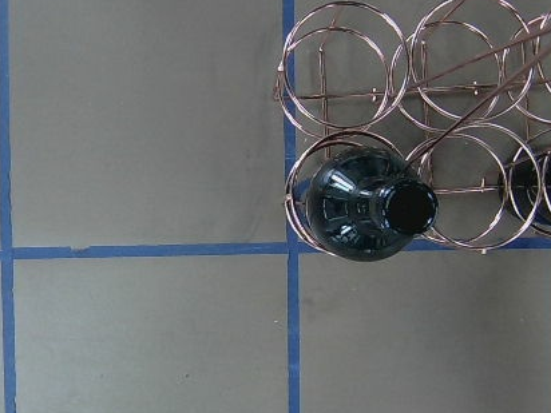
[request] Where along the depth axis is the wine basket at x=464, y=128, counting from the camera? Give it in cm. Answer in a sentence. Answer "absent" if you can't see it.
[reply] It's 53.9 centimetres away.
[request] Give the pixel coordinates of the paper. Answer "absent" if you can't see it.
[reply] absent
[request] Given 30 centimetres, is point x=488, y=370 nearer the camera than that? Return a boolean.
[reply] False
